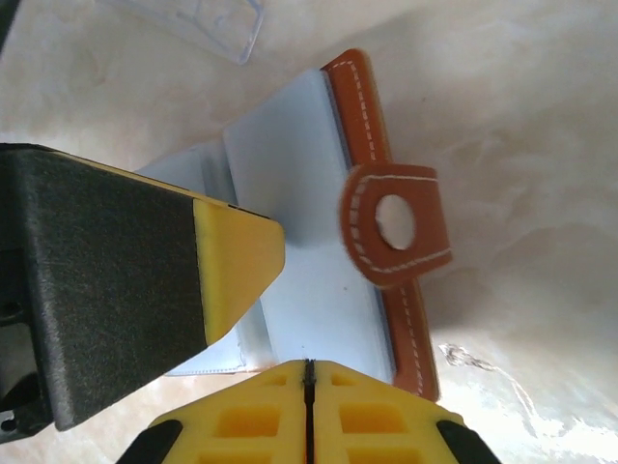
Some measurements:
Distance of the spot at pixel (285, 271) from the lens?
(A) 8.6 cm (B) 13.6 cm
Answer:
B
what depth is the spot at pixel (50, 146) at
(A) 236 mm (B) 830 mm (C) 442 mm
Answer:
A
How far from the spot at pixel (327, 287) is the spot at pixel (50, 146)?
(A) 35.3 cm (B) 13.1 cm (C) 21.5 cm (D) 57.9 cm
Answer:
C
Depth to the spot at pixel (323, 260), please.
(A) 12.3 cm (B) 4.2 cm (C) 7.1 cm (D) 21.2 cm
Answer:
A
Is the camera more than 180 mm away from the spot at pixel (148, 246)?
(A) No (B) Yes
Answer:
A
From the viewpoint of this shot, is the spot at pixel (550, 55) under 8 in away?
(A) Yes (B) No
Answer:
A
